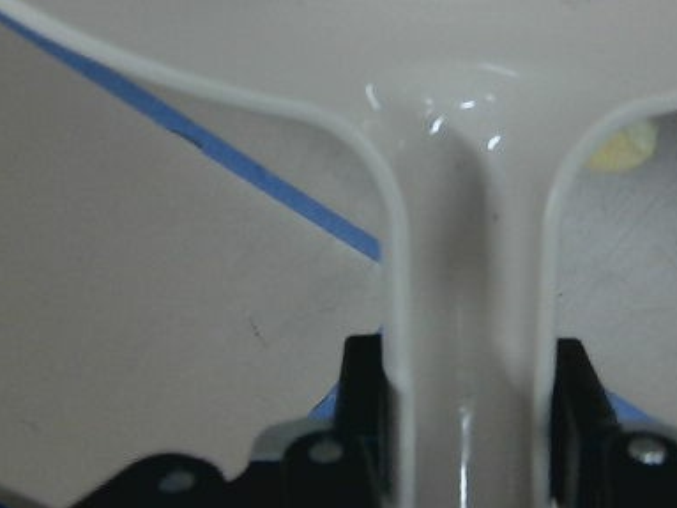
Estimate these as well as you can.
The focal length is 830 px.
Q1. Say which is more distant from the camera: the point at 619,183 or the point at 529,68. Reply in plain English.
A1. When the point at 619,183 and the point at 529,68 are compared by camera distance, the farther is the point at 619,183.

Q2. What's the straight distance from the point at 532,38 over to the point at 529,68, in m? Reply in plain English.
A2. Measured in 3D, the distance from the point at 532,38 to the point at 529,68 is 0.012 metres.

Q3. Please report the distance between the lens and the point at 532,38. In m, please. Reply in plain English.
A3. From the lens, the point at 532,38 is about 0.163 metres away.

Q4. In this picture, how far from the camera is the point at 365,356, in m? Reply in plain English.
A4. The point at 365,356 sits 0.143 metres from the camera.

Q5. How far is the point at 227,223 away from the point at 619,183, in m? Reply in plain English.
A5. The point at 227,223 and the point at 619,183 sit about 0.179 metres from each other.

